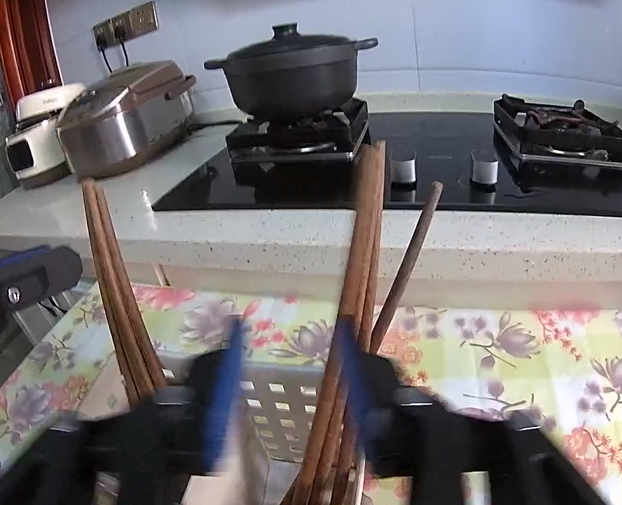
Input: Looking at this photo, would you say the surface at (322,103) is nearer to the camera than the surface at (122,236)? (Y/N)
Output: N
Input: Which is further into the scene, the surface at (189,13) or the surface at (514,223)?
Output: Farther: the surface at (189,13)
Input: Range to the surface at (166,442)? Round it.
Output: That's 7 centimetres.
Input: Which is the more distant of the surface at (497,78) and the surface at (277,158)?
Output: I think the surface at (497,78).
